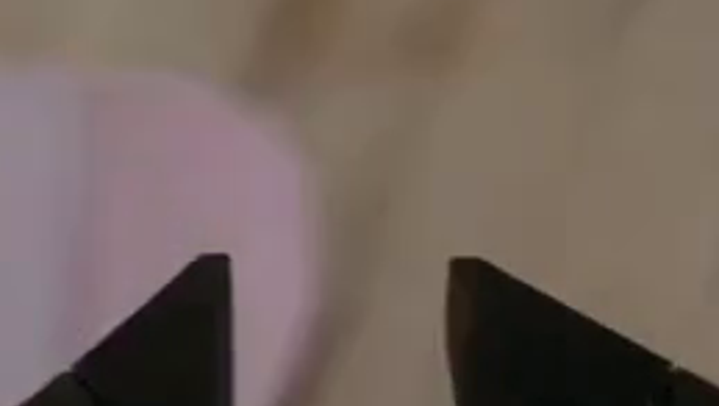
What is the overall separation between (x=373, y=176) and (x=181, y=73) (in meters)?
0.052

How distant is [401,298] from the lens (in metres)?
0.219

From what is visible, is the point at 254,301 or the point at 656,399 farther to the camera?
the point at 254,301

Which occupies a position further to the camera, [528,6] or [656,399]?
[528,6]

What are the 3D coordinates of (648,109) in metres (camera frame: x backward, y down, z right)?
(-0.247, -0.025, 0.076)

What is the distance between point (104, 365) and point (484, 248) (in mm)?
162

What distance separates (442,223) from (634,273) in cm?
5.5

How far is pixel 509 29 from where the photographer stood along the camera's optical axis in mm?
234

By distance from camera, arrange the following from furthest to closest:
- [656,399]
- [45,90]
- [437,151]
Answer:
[437,151] > [45,90] > [656,399]

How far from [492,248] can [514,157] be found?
0.024 metres

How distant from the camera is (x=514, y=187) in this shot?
23.2 cm

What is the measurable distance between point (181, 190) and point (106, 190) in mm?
17

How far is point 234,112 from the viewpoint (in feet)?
0.678

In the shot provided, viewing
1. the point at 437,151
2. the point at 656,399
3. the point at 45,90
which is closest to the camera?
the point at 656,399

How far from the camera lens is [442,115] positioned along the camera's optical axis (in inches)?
8.89

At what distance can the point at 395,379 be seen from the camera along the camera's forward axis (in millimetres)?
218

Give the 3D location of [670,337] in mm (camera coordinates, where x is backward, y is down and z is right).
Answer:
(-246, 35, 80)

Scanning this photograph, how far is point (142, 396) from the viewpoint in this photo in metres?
0.069

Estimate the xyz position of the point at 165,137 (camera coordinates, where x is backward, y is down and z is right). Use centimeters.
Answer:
(-20.1, -1.5, -4.4)

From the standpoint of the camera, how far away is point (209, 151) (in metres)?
0.204

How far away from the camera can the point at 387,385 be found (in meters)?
0.217

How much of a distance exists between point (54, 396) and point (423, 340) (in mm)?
158

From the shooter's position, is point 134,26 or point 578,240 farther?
point 578,240
